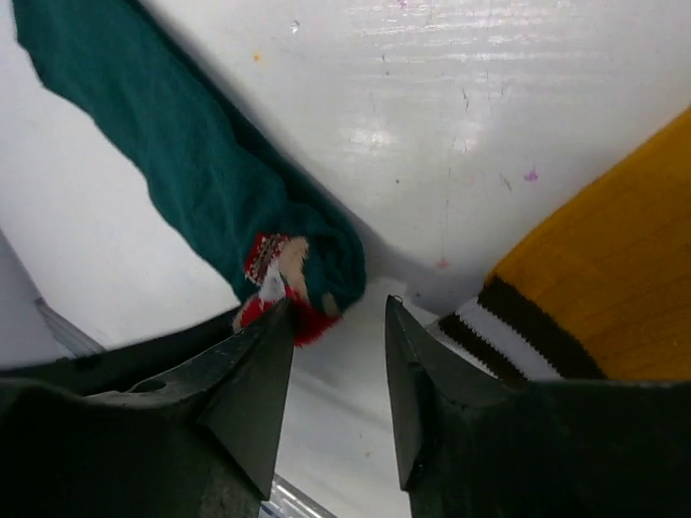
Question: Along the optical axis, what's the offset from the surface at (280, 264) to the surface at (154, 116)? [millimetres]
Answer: 31

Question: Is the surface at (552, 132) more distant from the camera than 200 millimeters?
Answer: nope

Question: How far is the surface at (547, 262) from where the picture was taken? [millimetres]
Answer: 109

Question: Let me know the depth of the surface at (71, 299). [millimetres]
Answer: 487

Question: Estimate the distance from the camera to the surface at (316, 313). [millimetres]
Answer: 146

